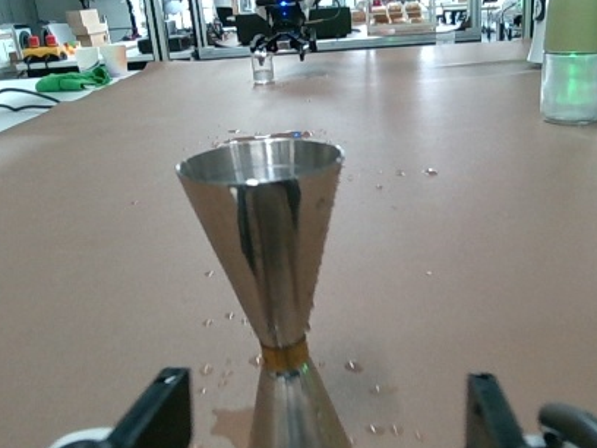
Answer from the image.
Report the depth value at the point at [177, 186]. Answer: About 554mm
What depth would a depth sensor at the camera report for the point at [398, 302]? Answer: About 309mm
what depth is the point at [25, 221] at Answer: About 499mm
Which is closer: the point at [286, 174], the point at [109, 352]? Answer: The point at [286, 174]
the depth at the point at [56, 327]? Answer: About 325mm
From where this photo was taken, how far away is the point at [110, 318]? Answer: About 329mm
